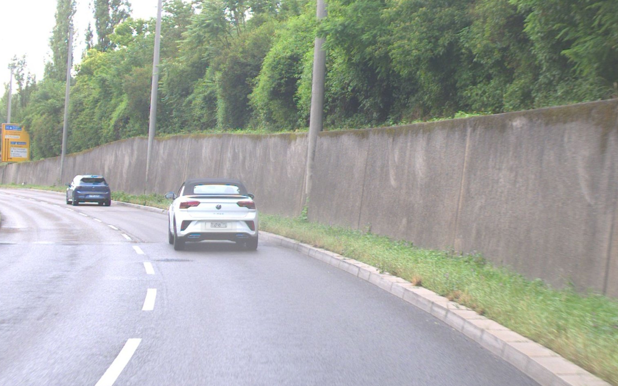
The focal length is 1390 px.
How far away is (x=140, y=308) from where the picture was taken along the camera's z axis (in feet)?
54.7

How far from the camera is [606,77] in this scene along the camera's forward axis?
806 inches

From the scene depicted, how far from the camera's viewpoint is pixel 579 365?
10.6 m

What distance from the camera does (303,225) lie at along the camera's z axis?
1305 inches

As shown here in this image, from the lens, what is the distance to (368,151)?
105 ft

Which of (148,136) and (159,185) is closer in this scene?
(159,185)

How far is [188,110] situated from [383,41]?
39.5 metres

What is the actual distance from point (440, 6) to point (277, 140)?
17076mm

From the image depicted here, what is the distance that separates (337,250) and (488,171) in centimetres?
636

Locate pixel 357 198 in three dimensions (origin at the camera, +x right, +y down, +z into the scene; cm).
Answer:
(113, 13, 3267)

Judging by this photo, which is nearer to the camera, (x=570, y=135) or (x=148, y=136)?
(x=570, y=135)

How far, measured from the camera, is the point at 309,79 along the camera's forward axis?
150ft

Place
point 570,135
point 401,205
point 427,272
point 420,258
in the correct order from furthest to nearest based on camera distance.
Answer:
point 401,205 → point 420,258 → point 427,272 → point 570,135

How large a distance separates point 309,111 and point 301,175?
670 centimetres

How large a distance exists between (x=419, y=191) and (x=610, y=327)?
49.5 ft

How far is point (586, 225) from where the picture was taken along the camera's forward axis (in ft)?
51.1

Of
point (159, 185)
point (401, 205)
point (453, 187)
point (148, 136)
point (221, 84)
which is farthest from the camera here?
point (148, 136)

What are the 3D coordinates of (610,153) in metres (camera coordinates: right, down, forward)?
(3.28, -0.43, 15.11)

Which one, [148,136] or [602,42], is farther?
[148,136]

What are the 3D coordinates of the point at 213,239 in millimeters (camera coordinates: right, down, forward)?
(-1962, 945, 28656)

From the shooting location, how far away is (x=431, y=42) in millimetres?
28139

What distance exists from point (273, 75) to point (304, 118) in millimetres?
3073

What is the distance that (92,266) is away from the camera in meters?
23.6
